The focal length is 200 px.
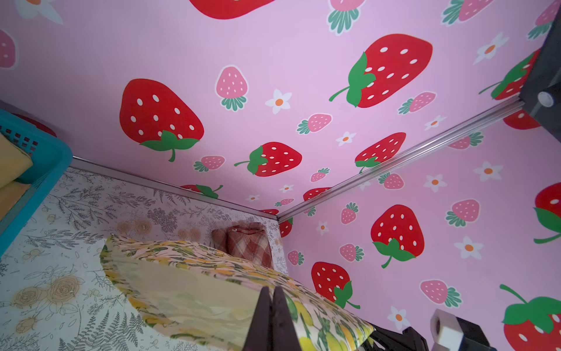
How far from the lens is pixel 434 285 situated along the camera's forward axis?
62.3cm

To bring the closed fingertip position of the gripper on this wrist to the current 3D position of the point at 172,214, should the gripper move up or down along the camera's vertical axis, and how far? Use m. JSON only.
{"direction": "down", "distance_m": 0.033}

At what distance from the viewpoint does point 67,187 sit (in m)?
0.419

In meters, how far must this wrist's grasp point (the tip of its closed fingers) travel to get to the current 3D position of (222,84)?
0.402

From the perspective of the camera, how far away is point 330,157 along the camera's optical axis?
2.293 feet

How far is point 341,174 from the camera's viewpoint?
81.9 cm

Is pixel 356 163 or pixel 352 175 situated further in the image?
pixel 352 175

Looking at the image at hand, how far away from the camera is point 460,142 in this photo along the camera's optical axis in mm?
669

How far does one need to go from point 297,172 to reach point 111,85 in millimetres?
560

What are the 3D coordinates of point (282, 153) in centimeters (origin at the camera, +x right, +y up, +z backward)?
(3.2, 9.1, -62.9)

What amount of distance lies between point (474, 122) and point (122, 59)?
3.179ft

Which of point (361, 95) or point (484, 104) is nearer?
point (361, 95)

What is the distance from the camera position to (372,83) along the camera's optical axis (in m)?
0.464

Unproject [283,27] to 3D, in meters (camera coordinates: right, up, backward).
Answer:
(0.018, 0.250, -0.335)

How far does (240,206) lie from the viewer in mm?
842

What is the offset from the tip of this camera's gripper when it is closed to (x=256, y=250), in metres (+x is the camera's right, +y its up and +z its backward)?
(-0.058, -0.184, -0.651)

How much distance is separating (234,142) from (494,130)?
81.9 centimetres

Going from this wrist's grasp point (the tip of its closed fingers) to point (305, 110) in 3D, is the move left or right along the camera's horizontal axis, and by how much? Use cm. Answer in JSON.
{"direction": "right", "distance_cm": 8.5}

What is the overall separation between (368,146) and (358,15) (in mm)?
421

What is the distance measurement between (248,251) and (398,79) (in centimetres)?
65.2

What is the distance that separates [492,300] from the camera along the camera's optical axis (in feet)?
1.778

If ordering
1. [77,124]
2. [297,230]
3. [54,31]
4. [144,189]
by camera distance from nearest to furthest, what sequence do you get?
[54,31]
[77,124]
[144,189]
[297,230]

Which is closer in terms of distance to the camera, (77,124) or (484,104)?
(77,124)

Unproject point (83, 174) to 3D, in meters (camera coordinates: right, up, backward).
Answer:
(-0.434, 0.022, -0.449)

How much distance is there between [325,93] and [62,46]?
18.62 inches

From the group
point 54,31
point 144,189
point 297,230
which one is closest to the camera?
point 54,31

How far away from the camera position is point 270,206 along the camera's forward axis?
0.950 meters
